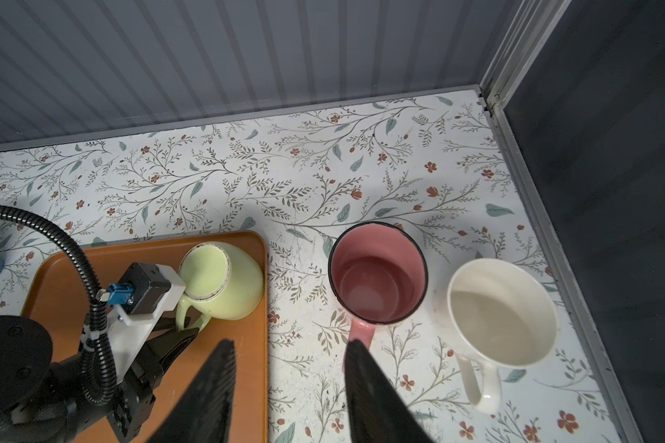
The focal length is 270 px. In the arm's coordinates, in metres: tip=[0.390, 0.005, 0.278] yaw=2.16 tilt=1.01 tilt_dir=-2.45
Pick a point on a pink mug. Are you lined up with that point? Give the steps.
Pink mug: pixel (379, 276)
Going straight down, the gripper lands at: (329, 369)
Offset right in the image ≈ 0.069 m
Offset up in the image ≈ 0.096 m
Image right, in the arm's axes = (cos(yaw), sin(yaw)) = (cos(2.16), sin(2.16)) = (-0.556, 0.831)
Image up, in the arm's axes = (-sin(yaw), cos(yaw)) = (-0.831, -0.556)
Move = offset right · image right + offset up · image up = 0.069 · (-0.556, 0.831) + 0.096 · (-0.831, -0.556) = (-0.118, 0.004) m
New position = tip + move = (0.390, 0.005) + (-0.118, 0.004) = (0.272, 0.009) m
Distance to move = √((-0.118)² + 0.004²) = 0.118 m
Lined up (within 0.02 m)? 0.118 ≥ 0.02, so no
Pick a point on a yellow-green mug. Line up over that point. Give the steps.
Yellow-green mug: pixel (219, 272)
Going straight down, the gripper lands at: (329, 369)
Offset right in the image ≈ -0.104 m
Offset up in the image ≈ 0.080 m
Image right, in the arm's axes = (cos(yaw), sin(yaw)) = (cos(2.16), sin(2.16)) = (-0.556, 0.831)
Image up, in the arm's axes = (-sin(yaw), cos(yaw)) = (-0.831, -0.556)
Move = offset right · image right + offset up · image up = -0.104 · (-0.556, 0.831) + 0.080 · (-0.831, -0.556) = (-0.009, -0.131) m
New position = tip + move = (0.390, 0.005) + (-0.009, -0.131) = (0.381, -0.126) m
Distance to move = √((-0.009)² + (-0.131)²) = 0.131 m
Lined up already (within 0.02 m)? 0.131 ≥ 0.02, so no
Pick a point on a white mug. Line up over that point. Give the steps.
White mug: pixel (498, 291)
Going straight down, the gripper lands at: (329, 369)
Offset right in the image ≈ 0.178 m
Offset up in the image ≈ 0.065 m
Image right, in the arm's axes = (cos(yaw), sin(yaw)) = (cos(2.16), sin(2.16)) = (-0.556, 0.831)
Image up, in the arm's axes = (-sin(yaw), cos(yaw)) = (-0.831, -0.556)
Move = offset right · image right + offset up · image up = 0.178 · (-0.556, 0.831) + 0.065 · (-0.831, -0.556) = (-0.153, 0.112) m
New position = tip + move = (0.390, 0.005) + (-0.153, 0.112) = (0.237, 0.117) m
Distance to move = √((-0.153)² + 0.112²) = 0.190 m
Lined up already (within 0.02 m)? 0.190 ≥ 0.02, so no
